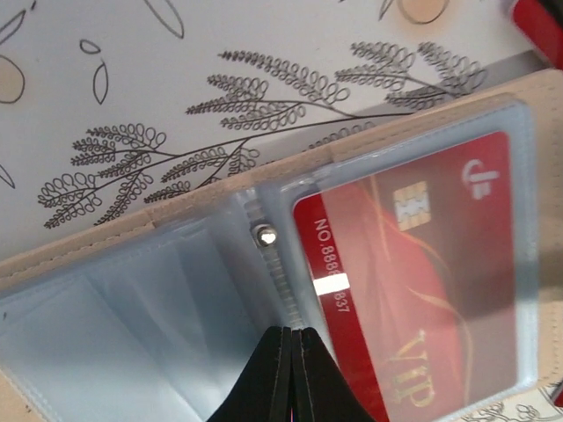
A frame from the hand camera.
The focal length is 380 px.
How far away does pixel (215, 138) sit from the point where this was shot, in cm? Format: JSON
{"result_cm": 8.5}
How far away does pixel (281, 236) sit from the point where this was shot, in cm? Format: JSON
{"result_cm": 9.0}
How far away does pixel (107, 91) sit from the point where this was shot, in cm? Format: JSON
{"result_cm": 7.8}
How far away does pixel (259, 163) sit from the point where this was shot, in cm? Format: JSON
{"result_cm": 8.9}
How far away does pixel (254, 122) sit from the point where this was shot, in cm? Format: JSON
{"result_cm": 8.5}
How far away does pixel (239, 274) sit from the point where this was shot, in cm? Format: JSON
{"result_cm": 9.3}
